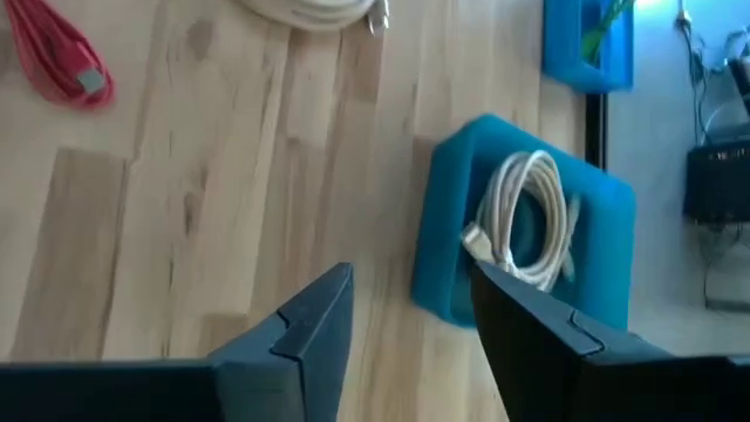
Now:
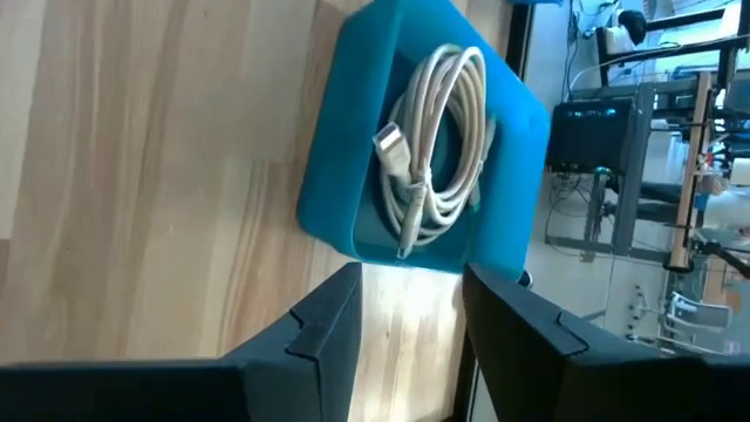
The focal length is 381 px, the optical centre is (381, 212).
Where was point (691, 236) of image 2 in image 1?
out of view
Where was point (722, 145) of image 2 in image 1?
out of view
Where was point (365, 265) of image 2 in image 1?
[466, 332]
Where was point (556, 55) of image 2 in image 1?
[679, 99]
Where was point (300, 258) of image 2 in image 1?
[414, 325]
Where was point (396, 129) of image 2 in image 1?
[476, 226]
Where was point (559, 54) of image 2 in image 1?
[683, 97]
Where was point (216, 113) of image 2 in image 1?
[353, 226]
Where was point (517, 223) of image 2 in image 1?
[614, 290]
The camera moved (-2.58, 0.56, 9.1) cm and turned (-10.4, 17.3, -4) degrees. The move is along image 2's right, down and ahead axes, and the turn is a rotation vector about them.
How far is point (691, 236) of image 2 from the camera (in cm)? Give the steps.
Match in image 1: out of view, so can't triangulate
Depth: about 247.1 cm
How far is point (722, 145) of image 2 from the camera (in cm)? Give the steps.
Match in image 1: out of view, so can't triangulate
Depth: about 261.5 cm
